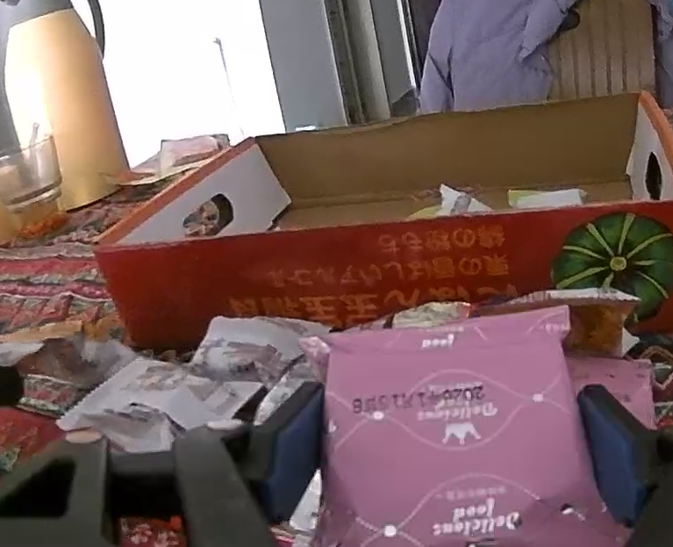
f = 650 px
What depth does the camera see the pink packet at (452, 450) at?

11.8 cm from the camera.

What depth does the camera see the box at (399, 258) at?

30.0 cm from the camera.

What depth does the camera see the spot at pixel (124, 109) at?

313.5 cm from the camera.

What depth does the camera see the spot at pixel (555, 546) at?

10.2 cm from the camera.

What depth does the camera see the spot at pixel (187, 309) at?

36.0 cm from the camera.

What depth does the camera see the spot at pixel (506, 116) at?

46.9 cm from the camera.

